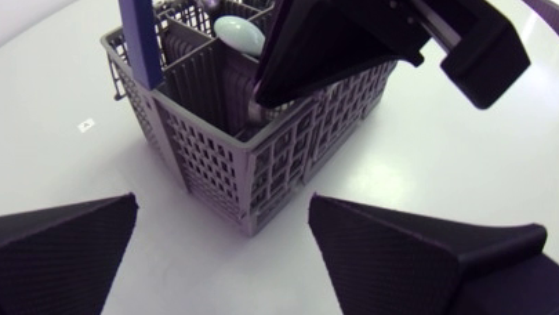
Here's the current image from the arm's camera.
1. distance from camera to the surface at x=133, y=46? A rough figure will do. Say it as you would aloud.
Fourteen centimetres.
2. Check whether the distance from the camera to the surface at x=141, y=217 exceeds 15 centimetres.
Yes.
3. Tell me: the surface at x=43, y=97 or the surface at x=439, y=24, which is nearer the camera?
The surface at x=439, y=24.
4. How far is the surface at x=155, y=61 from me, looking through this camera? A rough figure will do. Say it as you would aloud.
Fifteen centimetres.
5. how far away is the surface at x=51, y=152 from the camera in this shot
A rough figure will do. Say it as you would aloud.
Twenty-six centimetres.
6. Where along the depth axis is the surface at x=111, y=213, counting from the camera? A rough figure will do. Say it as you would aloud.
Eight centimetres.
